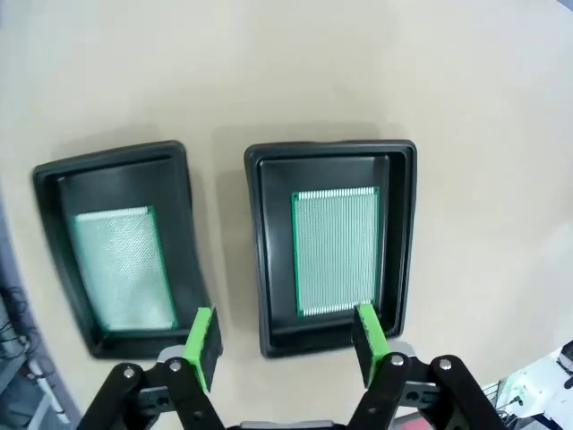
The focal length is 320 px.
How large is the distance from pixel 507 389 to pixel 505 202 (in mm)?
633

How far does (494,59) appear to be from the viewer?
0.869ft

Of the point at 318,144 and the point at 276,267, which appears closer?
the point at 318,144

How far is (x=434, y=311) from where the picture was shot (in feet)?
1.09

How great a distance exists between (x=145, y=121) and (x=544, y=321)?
611 mm

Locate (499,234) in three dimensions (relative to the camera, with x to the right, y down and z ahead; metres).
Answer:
(0.248, 0.018, 0.321)

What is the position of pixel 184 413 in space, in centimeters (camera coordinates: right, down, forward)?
(-3.1, 5.8, 8.1)

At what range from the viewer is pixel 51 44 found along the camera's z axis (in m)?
0.20

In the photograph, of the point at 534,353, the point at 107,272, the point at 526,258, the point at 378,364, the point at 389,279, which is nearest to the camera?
the point at 378,364

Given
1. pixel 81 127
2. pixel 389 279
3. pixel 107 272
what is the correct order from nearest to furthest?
pixel 81 127 → pixel 107 272 → pixel 389 279

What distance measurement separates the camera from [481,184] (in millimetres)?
299

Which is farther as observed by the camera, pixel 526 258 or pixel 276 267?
pixel 526 258

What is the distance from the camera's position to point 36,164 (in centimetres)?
22.3

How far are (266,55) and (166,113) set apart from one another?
0.09 m

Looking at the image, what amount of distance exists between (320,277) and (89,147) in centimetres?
23.6

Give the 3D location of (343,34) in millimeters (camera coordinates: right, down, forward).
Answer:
(47, -155, 238)

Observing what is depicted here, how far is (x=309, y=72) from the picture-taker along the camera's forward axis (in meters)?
0.24

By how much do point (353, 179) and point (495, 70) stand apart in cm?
20.8

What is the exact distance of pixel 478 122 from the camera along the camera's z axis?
280mm

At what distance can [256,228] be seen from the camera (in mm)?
242

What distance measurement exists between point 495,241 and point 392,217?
160 millimetres

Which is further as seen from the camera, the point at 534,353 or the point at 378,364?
the point at 534,353

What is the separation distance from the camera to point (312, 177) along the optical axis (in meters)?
0.27
